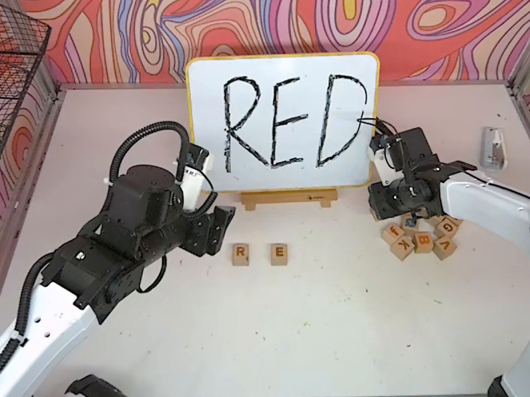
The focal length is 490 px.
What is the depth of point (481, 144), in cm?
109.4
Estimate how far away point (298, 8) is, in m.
1.106
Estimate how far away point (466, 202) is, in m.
0.643
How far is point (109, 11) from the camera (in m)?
1.103
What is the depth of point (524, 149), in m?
1.104
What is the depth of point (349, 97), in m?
0.900
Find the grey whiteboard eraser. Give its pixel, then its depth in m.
(494, 142), 1.086 m
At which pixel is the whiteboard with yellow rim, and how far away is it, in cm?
(265, 121), 91.4 cm
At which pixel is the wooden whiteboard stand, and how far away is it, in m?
(249, 199), 0.967 m
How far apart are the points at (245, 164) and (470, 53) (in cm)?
65.8
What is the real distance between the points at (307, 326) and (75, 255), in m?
0.485
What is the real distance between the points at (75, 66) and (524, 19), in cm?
107.6
